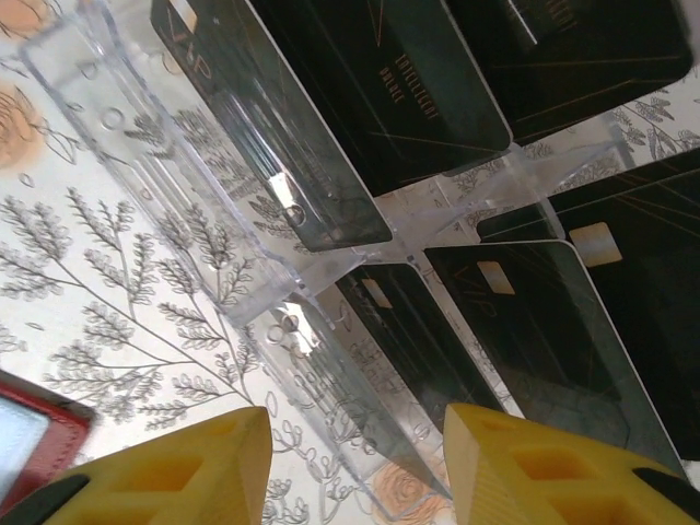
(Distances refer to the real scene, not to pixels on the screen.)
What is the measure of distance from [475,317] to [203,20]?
11.3 centimetres

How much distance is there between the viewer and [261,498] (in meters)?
0.09

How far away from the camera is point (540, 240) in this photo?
0.10 metres

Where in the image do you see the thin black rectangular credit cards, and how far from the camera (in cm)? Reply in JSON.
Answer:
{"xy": [416, 88], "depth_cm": 9.2}

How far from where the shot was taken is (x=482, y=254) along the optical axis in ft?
0.37

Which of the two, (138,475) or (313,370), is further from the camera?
(313,370)

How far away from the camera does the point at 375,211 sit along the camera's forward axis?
0.10 metres

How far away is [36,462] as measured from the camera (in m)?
0.15

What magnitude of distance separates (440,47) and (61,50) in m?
0.13

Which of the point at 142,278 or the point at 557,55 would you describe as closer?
the point at 557,55

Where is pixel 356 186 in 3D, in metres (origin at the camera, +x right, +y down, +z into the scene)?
(0.001, -0.017, 0.099)

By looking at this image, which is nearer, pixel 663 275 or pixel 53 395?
pixel 663 275

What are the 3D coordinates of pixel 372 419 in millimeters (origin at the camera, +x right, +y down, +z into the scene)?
(9, 70, 189)

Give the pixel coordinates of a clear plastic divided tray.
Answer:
(142, 142)

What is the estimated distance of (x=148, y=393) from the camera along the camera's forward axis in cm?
16.3

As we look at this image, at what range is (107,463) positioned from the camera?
68mm

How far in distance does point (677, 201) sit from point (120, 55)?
171 millimetres

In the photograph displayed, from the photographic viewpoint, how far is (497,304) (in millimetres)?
123

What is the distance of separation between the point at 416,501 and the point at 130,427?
13.1 cm
